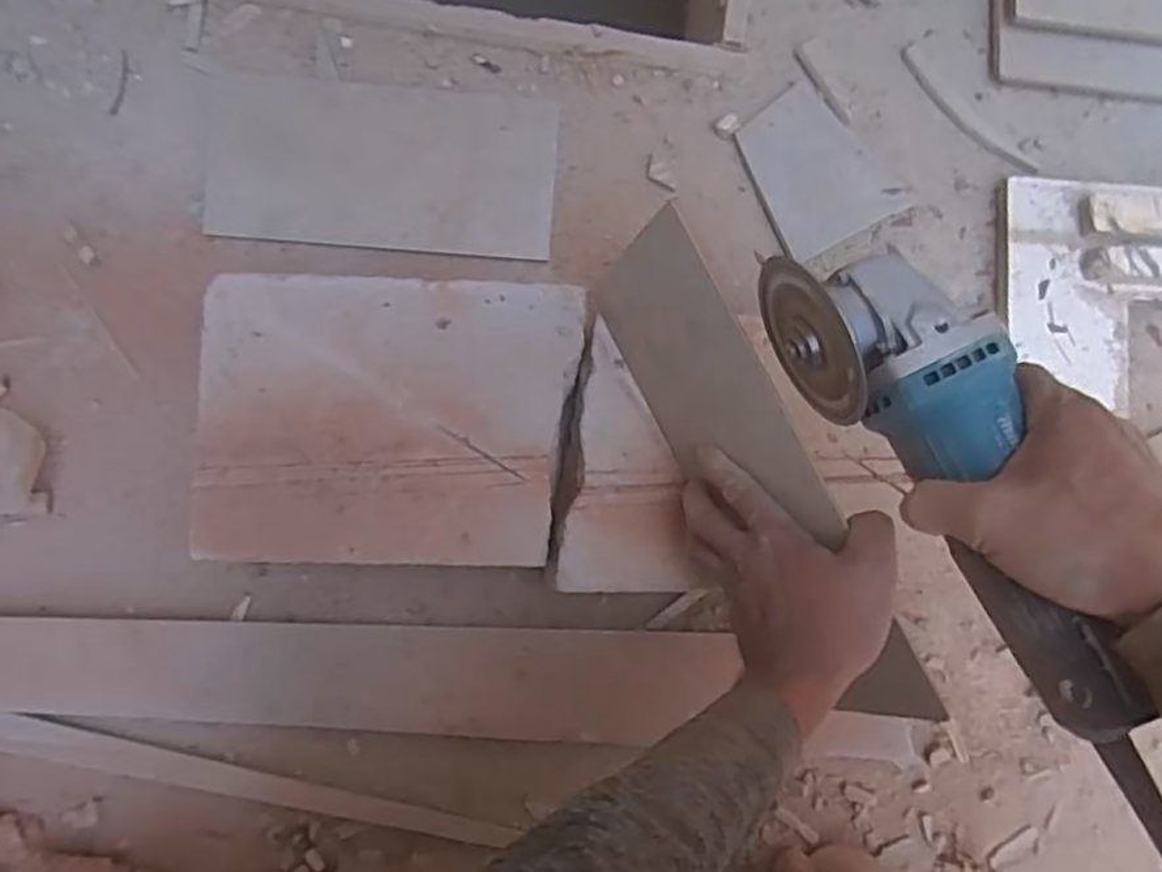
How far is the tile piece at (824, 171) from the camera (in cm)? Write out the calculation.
Endpoints: (781, 94), (857, 236)
Real span ≈ 13.4 cm
Span in the image = √((857 − 781)² + (236 − 94)²) = 161 px
Focal length ≈ 790 px
Depth = focal length × real span ÷ span in the image = 790 × 13.4 ÷ 161 = 65.8 cm
